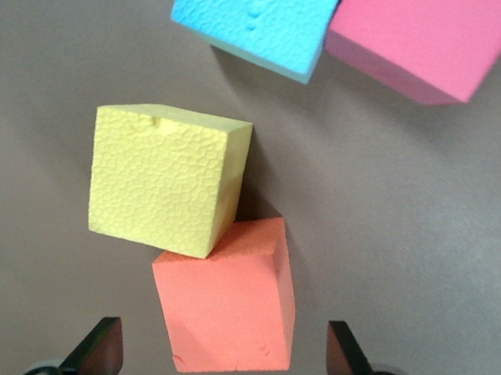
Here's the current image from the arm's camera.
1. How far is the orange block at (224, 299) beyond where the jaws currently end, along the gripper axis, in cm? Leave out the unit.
1.3
